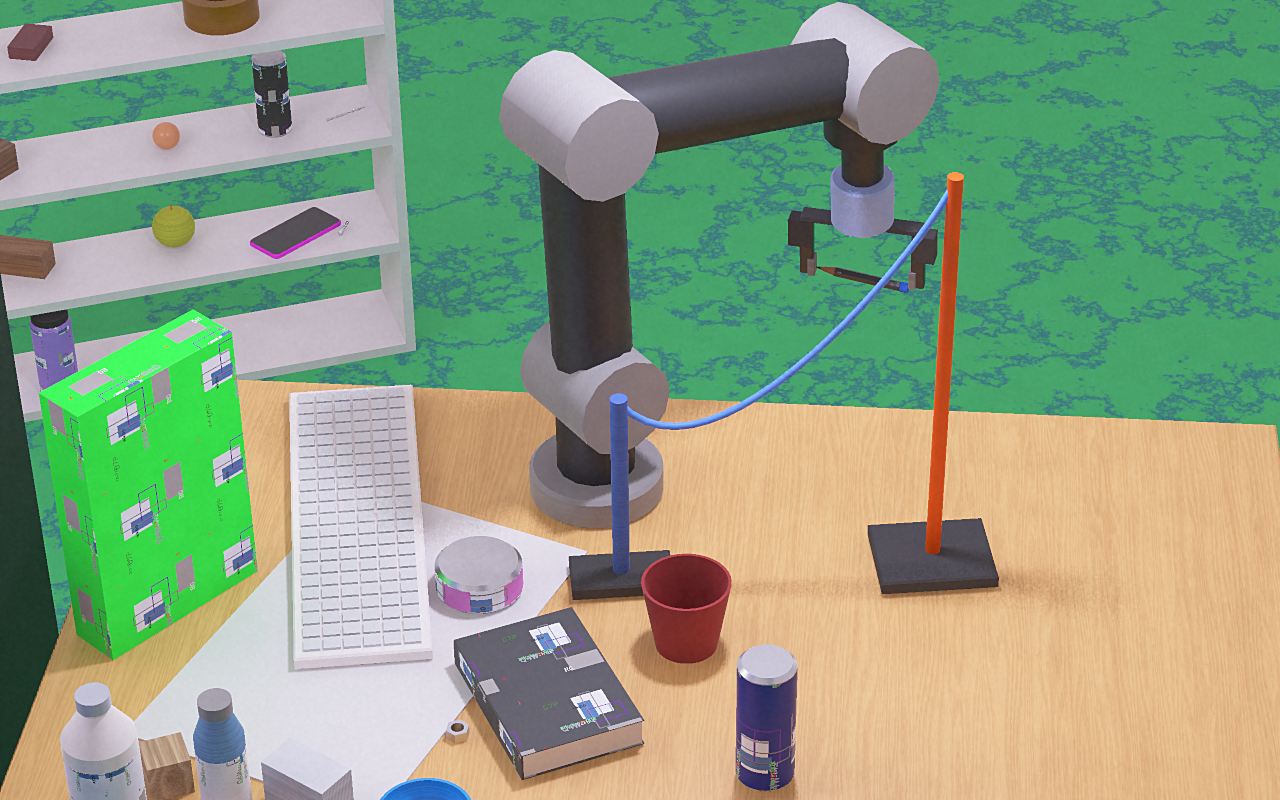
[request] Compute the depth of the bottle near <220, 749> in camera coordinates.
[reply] approximately 256 cm
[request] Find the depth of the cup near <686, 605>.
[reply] approximately 283 cm
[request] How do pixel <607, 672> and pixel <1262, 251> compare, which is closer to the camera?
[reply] pixel <607, 672>
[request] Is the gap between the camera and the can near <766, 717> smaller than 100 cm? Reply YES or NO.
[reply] NO
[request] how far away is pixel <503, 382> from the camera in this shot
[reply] approximately 480 cm
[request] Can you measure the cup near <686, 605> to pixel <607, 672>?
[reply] approximately 13 cm
